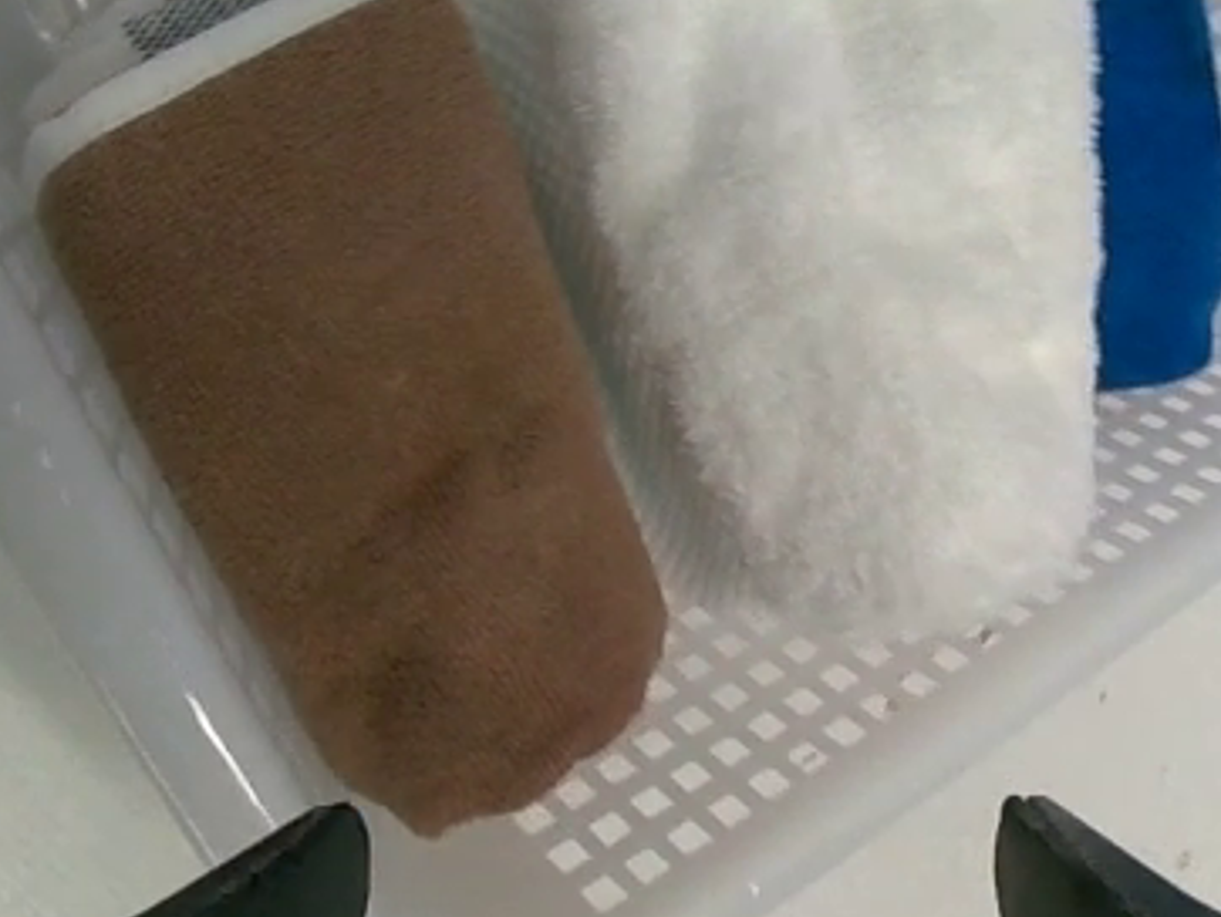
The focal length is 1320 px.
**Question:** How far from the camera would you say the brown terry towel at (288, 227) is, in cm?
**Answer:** The distance from the camera to the brown terry towel at (288, 227) is 19.2 centimetres.

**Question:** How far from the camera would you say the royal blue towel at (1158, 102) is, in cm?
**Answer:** The distance from the camera to the royal blue towel at (1158, 102) is 31.2 centimetres.

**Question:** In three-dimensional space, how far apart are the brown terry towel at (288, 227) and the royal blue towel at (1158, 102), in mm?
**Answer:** A string stretched from the brown terry towel at (288, 227) to the royal blue towel at (1158, 102) would measure 214 millimetres.

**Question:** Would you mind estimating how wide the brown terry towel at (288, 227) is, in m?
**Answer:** Width-wise, the brown terry towel at (288, 227) comes in at 0.069 metres.

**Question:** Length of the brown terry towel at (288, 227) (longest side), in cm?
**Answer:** From one end to the other, the brown terry towel at (288, 227) is roughly 12.7 centimetres.

